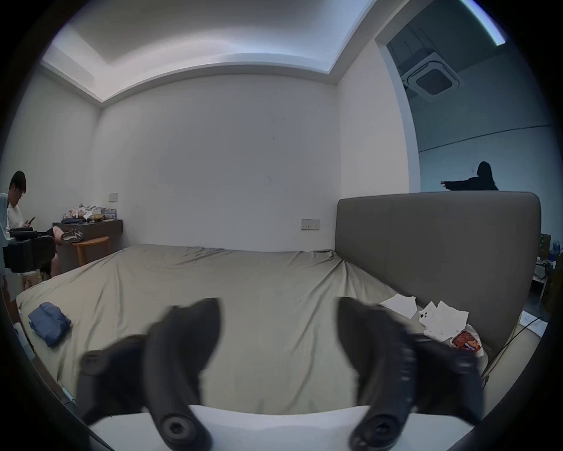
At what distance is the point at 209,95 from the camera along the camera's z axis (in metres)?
1.263

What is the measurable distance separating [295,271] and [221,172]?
3.440 ft

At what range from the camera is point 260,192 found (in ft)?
4.732

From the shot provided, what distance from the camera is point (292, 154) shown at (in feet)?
4.724

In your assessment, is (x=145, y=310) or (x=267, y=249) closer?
(x=145, y=310)

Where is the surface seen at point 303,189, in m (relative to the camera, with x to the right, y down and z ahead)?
(0.194, -0.328, 1.484)

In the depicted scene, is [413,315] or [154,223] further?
[154,223]

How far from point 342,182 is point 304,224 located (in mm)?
551

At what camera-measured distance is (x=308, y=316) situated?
1.834 ft

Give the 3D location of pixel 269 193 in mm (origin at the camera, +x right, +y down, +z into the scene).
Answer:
(-107, -291, 1452)

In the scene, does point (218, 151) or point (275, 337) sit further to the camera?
point (218, 151)

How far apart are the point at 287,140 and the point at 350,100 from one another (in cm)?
74.2

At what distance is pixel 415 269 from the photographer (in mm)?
576

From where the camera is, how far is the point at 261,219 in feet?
4.810

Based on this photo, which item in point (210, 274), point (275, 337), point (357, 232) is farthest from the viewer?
point (357, 232)

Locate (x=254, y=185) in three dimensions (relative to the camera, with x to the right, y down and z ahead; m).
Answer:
(-0.244, -0.354, 1.429)

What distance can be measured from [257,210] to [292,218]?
1.034 ft

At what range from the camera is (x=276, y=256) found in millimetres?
1319

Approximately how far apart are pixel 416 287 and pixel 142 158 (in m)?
2.379

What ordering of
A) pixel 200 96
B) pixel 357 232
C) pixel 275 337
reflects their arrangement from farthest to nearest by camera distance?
pixel 200 96
pixel 357 232
pixel 275 337

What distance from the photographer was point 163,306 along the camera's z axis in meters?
0.501

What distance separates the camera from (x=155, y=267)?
33.12 inches

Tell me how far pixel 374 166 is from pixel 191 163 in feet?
5.014
